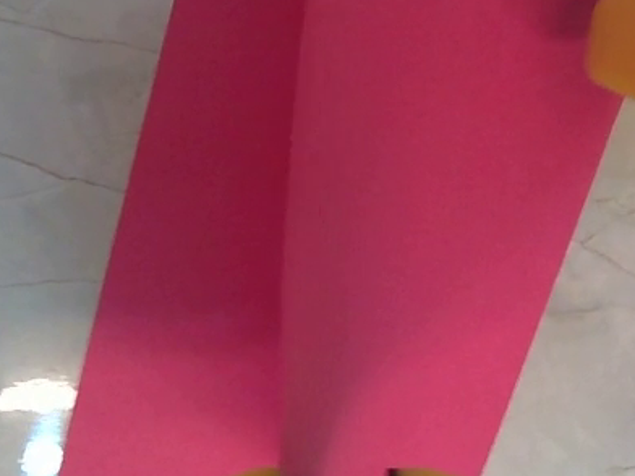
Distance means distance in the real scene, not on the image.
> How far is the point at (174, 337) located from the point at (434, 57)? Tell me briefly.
Roughly 7.5 cm in a straight line.
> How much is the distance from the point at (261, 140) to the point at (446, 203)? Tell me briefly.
approx 4.0 cm
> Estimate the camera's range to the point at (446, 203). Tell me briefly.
Looks like 13.2 cm.
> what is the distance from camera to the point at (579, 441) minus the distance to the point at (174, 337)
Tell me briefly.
That's about 3.2 cm.
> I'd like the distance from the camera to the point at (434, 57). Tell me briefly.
Somewhere near 12.4 cm.
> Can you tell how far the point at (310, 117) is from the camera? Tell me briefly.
That's 12.1 cm.
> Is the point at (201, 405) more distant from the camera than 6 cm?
yes
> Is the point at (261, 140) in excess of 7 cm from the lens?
yes
